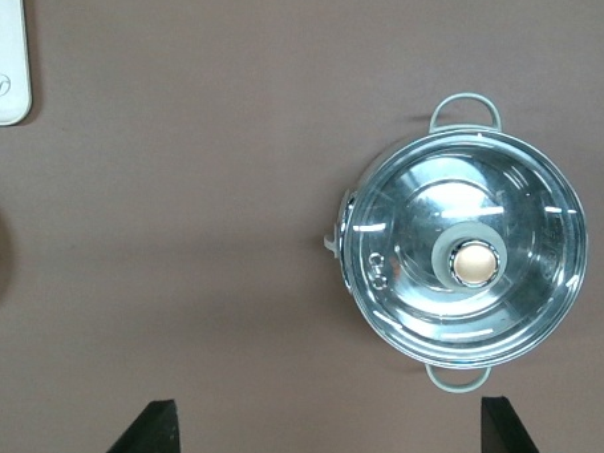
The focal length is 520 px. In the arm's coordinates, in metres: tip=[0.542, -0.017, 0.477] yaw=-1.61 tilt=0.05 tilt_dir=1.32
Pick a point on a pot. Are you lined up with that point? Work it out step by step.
Pot: at (459, 243)
Spot straight below the gripper: (366, 239)
Error right in the image ≈ 0.086 m
Error up in the image ≈ 0.004 m
Image right, in the arm's axes = (cos(yaw), sin(yaw)) = (cos(-1.61), sin(-1.61)) = (-0.039, -0.999)
Image up, in the arm's axes = (-sin(yaw), cos(yaw)) = (0.999, -0.039)
Move = error right * image right + error up * image up = 0.086 * (-0.039, -0.999) + 0.004 * (0.999, -0.039) = (0.001, -0.086) m
Goal = tip + move = (0.542, -0.017) + (0.001, -0.086) = (0.543, -0.103) m
Distance to move = sqrt(0.001^2 + (-0.086)^2) = 0.086 m
Lined up (within 0.02 m)? 0.086 >= 0.02, so no
